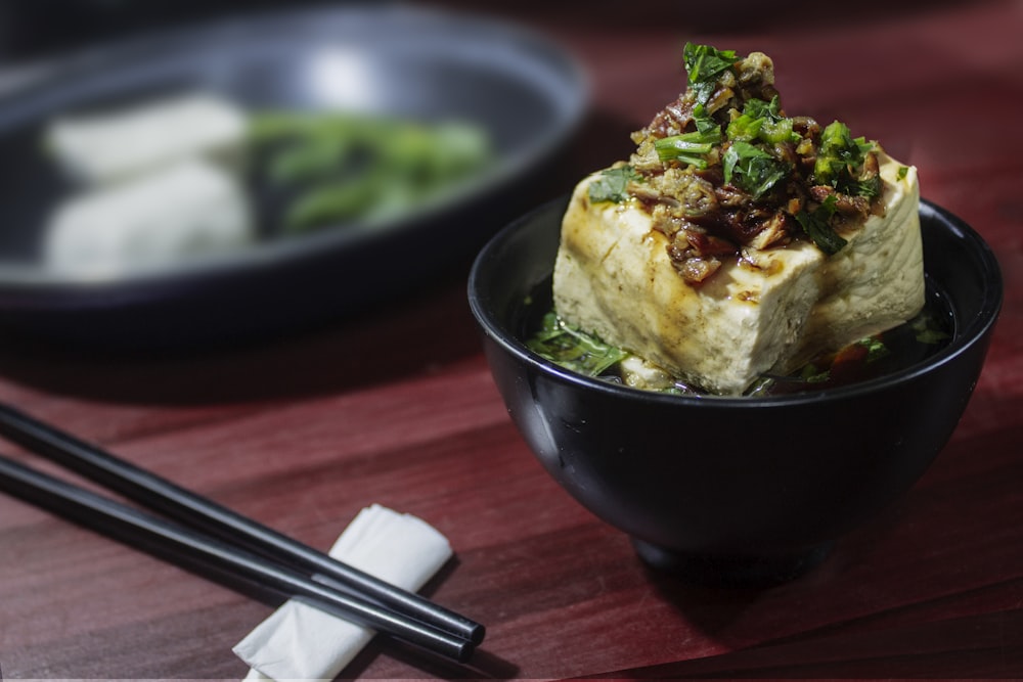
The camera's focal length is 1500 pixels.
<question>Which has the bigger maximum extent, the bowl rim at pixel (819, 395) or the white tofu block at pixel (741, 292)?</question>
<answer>The bowl rim.</answer>
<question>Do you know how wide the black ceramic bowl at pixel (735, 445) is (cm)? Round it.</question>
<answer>Approx. 9 centimetres.</answer>
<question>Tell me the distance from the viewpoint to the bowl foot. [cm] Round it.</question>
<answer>Approx. 35 centimetres.</answer>
